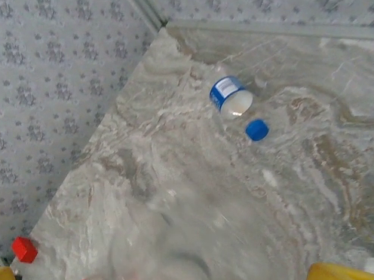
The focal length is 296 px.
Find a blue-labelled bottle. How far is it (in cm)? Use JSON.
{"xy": [229, 96], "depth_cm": 45.9}
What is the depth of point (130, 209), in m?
0.556
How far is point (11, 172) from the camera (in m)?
0.671
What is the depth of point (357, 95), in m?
0.411
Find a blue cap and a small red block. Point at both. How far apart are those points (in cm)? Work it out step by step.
Blue cap: at (257, 128), depth ≈ 43.5 cm
Small red block: at (24, 248), depth ≈ 63.7 cm
Difference in the image plane ≈ 49.6 cm
Depth difference = 63.7 - 43.5 = 20.2 cm
Total distance = sqrt(difference in the image plane^2 + depth difference^2) = sqrt(49.6^2 + 20.2^2) = 53.6 cm
